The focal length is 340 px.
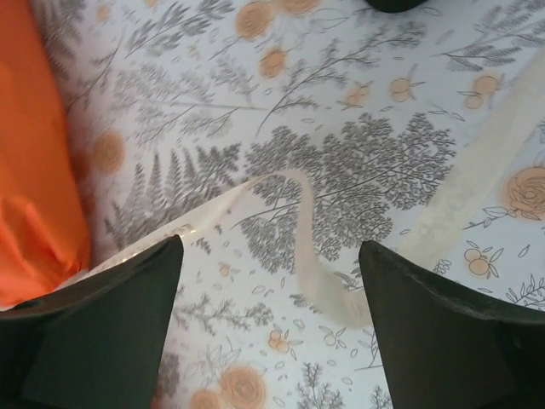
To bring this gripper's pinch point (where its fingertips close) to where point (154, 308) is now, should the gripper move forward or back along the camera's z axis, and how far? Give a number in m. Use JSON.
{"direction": "back", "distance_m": 0.033}

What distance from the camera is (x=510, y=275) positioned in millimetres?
192

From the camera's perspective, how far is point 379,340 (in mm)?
125

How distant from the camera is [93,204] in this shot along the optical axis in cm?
31.9

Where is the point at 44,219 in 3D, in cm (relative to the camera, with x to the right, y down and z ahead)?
(-17.9, 1.3, 25.8)

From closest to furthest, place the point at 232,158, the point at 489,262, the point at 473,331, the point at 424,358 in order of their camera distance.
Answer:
the point at 473,331 < the point at 424,358 < the point at 489,262 < the point at 232,158

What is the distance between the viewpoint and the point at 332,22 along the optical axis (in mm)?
229

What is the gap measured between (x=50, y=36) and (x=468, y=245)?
1.377ft

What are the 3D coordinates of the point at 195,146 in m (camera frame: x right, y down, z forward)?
(-0.064, -0.046, 0.273)

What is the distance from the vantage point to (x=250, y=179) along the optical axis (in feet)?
0.834

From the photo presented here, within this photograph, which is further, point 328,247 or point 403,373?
point 328,247

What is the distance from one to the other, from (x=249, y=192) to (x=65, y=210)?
0.154m

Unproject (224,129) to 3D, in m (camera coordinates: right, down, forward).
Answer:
(-0.039, -0.058, 0.262)

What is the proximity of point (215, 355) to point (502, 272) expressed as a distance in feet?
0.697

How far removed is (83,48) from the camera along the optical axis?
1.051 ft

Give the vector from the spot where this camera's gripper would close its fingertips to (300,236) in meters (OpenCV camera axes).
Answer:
(0.020, 0.005, 0.091)

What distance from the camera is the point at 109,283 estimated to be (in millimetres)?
91

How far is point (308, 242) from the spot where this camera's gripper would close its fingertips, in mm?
93

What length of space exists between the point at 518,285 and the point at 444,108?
0.368 ft

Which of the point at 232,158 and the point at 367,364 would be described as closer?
the point at 367,364

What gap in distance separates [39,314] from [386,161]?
0.656ft

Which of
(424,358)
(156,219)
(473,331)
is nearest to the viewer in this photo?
(473,331)

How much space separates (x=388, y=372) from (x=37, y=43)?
0.368 meters

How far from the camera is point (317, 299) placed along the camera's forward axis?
9.29 inches

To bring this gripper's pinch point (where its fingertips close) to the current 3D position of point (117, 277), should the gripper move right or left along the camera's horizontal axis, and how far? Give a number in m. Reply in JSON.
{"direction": "left", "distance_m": 0.043}

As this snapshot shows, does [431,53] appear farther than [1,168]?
No

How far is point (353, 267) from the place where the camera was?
0.226 metres
